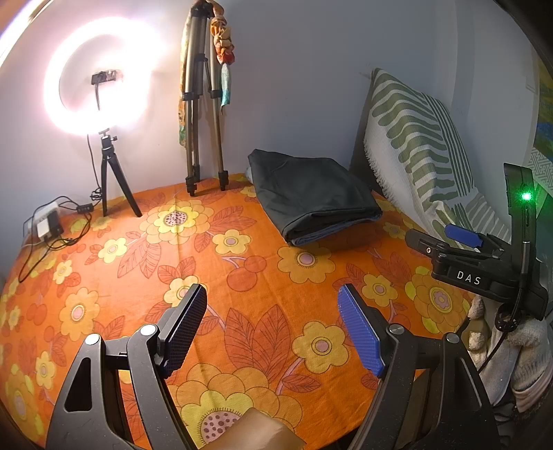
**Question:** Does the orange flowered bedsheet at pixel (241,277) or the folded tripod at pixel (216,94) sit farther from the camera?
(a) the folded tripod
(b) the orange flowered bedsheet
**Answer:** a

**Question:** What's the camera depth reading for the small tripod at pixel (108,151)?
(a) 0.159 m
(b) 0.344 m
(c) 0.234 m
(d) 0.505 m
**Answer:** b

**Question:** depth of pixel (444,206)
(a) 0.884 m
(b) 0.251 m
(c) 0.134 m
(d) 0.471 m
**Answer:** d

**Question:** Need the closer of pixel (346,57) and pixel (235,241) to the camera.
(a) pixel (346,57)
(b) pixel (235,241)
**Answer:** b

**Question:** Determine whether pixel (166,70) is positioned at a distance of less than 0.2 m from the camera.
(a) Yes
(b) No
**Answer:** b

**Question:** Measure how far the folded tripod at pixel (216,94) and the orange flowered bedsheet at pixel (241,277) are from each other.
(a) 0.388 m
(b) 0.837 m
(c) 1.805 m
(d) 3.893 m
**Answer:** a

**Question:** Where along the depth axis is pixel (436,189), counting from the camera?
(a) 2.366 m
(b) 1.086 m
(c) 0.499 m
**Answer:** c

